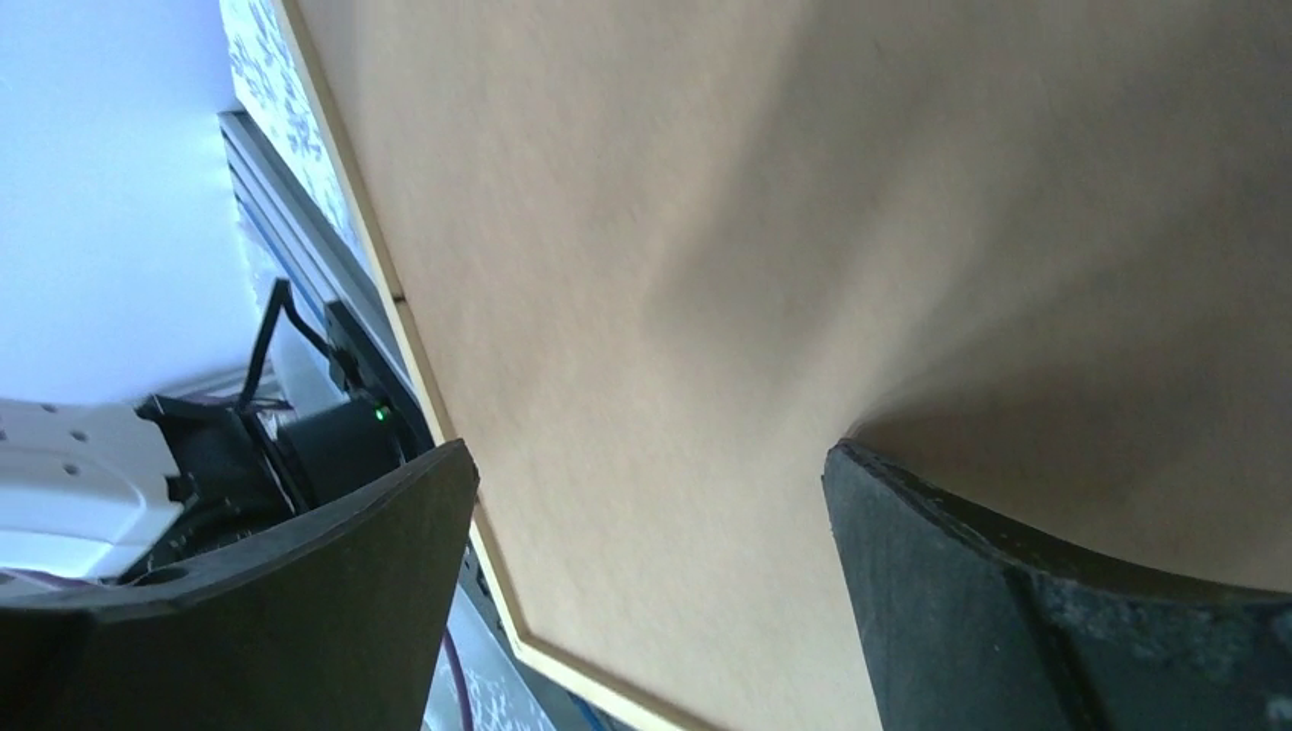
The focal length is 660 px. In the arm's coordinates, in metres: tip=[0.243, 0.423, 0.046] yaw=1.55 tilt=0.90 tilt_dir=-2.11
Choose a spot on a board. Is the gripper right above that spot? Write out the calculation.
Board: at (765, 227)
Going straight down, the gripper lands at: (743, 404)
Gap right in the picture ≈ 0.003 m
Gap up in the picture ≈ 0.046 m
Picture right, in the arm's axes = (cos(yaw), sin(yaw)) = (cos(1.55), sin(1.55)) = (0.021, 1.000)
Picture up, in the arm's axes = (-sin(yaw), cos(yaw)) = (-1.000, 0.021)
Move = gap right × picture right + gap up × picture up = 0.003 × (0.021, 1.000) + 0.046 × (-1.000, 0.021) = (-0.046, 0.004) m
Goal = tip + move = (0.243, 0.423) + (-0.046, 0.004) = (0.197, 0.427) m
Distance to move = √((-0.046)² + 0.004²) = 0.046 m
Lined up (within 0.02 m)? 0.046 ≥ 0.02, so no
